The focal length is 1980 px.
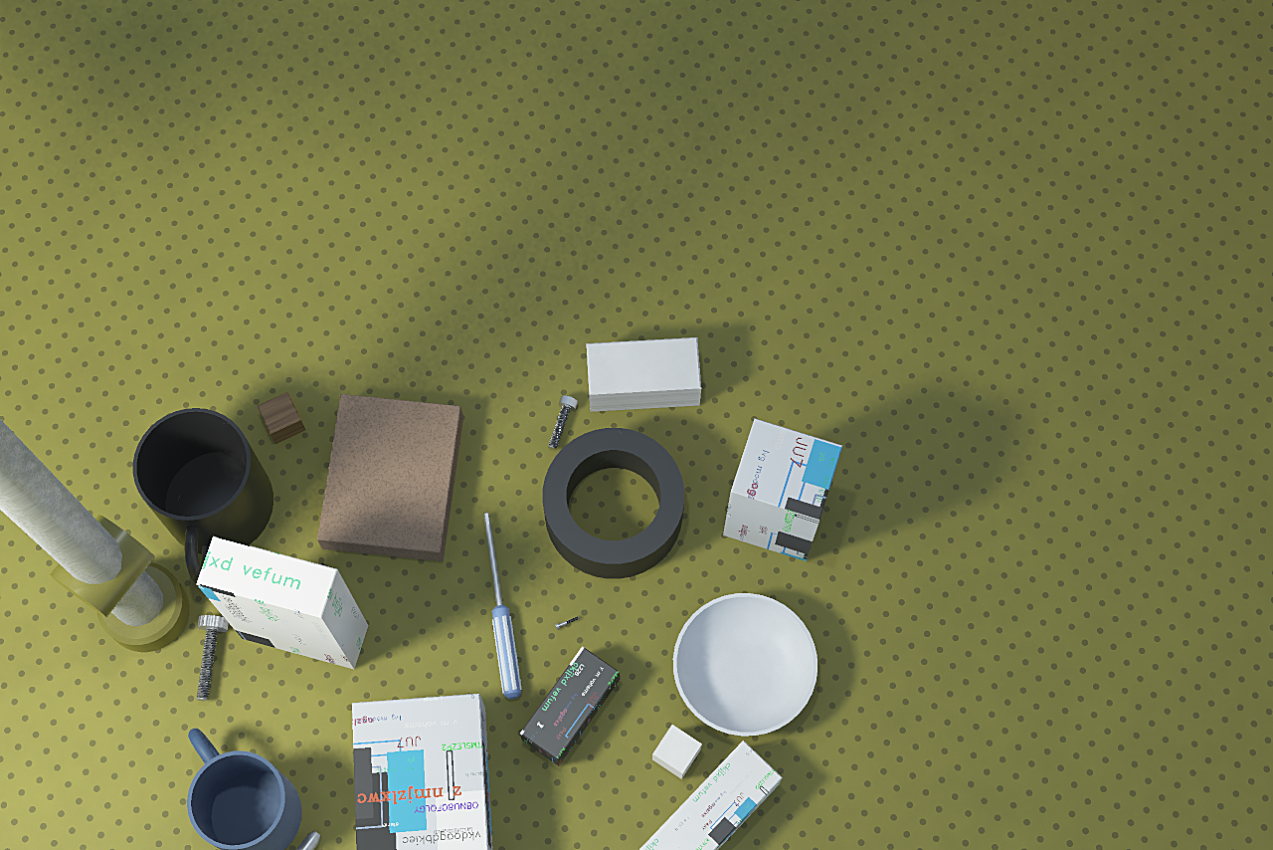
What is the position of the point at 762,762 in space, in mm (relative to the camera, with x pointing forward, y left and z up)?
(1529, -97, -261)

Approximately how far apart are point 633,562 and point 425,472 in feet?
0.615

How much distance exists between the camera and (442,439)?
1.619 meters

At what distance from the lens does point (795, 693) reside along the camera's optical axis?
157.0 cm

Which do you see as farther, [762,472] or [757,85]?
[757,85]

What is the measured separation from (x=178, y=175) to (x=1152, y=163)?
33.57 inches

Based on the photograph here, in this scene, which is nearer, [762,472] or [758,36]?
[762,472]

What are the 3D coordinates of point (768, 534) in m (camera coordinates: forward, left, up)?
(1.582, -0.105, -0.088)

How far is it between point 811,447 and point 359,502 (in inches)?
14.59

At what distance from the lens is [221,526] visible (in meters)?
1.549

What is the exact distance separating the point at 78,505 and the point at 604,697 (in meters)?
0.446

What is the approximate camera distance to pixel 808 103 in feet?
5.751

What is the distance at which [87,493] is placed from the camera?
163.4 cm

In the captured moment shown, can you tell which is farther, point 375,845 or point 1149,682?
point 1149,682

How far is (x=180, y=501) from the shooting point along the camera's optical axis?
1.628 metres

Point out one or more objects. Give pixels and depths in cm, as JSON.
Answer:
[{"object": "cube", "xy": [280, 417], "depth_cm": 162.7}, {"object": "mug", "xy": [201, 481], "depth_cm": 163.4}]

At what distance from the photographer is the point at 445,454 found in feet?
5.299

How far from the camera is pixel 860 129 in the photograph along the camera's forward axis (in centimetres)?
174.5
